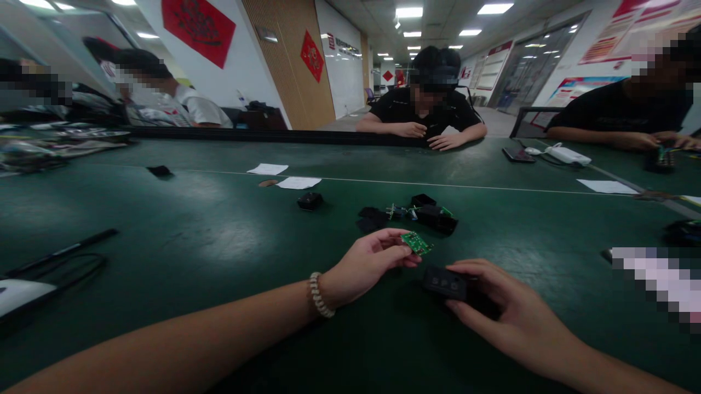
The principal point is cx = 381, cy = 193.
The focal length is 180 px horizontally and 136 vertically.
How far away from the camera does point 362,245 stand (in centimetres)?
23.7

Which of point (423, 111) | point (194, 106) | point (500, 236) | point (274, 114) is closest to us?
point (500, 236)

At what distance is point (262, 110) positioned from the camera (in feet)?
7.020

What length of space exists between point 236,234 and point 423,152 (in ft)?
2.202

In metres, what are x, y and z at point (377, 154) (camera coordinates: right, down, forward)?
(-0.016, -0.204, 0.686)

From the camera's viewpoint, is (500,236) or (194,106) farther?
(194,106)

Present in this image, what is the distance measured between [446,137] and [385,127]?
0.273 metres

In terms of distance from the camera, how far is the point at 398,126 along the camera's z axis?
30.09 inches

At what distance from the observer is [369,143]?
77.1 centimetres

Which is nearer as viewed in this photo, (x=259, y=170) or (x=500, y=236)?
(x=500, y=236)

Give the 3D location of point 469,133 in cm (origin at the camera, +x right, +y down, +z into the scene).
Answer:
(38.4, -34.6, 76.5)

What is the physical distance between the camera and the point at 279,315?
182 millimetres

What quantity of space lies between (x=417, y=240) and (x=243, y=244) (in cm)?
30.8

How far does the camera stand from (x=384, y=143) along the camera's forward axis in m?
0.764

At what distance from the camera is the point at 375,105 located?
93.6 cm

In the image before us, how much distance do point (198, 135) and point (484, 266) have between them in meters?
1.286

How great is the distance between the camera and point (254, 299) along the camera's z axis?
186mm

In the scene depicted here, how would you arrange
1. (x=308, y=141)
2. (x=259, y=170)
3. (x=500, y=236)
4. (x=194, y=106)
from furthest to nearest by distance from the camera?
(x=194, y=106) > (x=308, y=141) > (x=259, y=170) > (x=500, y=236)

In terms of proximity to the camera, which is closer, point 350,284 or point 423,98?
point 350,284

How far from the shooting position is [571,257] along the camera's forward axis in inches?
11.44

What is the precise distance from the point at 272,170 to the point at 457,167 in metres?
0.603

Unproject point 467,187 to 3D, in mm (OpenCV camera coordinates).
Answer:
(235, -22, 481)

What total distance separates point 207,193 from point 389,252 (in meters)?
0.531
